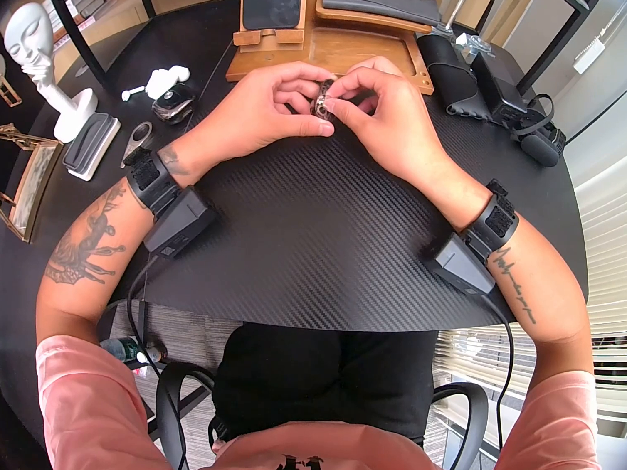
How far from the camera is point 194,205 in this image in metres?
0.194

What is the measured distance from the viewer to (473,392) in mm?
336

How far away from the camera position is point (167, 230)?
0.637 feet

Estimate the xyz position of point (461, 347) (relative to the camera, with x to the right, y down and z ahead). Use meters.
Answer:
(0.617, 0.480, 0.878)

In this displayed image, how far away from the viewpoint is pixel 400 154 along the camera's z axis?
0.639 ft

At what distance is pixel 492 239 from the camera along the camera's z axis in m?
0.181

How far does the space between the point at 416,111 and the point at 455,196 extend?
3.09 inches

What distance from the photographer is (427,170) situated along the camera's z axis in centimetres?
19.2

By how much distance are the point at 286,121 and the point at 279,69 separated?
2.12 inches

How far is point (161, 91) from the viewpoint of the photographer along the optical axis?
0.877 ft

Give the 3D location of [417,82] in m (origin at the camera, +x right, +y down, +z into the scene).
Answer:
(0.136, -0.204, 0.277)

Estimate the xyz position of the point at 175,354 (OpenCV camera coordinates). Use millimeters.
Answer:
(-586, 495, 875)

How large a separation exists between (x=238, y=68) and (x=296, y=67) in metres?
0.120

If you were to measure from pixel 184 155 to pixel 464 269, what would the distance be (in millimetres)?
261

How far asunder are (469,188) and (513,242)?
0.065m

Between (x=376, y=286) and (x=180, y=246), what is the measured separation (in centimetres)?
18.8

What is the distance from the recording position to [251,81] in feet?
0.639

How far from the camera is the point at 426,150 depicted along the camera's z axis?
7.35 inches
